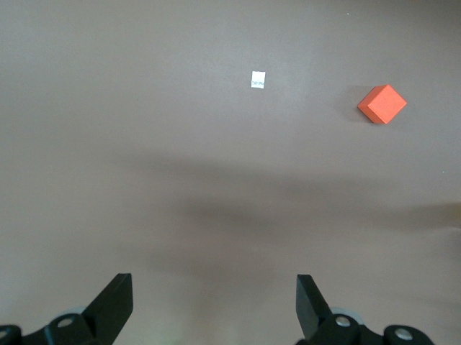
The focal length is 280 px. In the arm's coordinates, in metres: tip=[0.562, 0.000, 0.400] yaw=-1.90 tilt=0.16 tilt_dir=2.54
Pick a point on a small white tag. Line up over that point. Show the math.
Small white tag: at (258, 80)
Where the gripper would land: (236, 157)
Offset right in the image ≈ 0.045 m
Offset up in the image ≈ 0.149 m
Image right, in the arm's axes = (cos(yaw), sin(yaw)) = (cos(-1.90), sin(-1.90)) = (-0.323, -0.946)
Image up, in the arm's axes = (-sin(yaw), cos(yaw)) = (0.946, -0.323)
Move = offset right · image right + offset up · image up = 0.045 · (-0.323, -0.946) + 0.149 · (0.946, -0.323) = (0.126, -0.091) m
New position = tip + move = (0.562, 0.000) + (0.126, -0.091) = (0.688, -0.091) m
Distance to move = √(0.126² + (-0.091)²) = 0.155 m
Lined up before moving (within 0.02 m)? 0.155 ≥ 0.02, so no
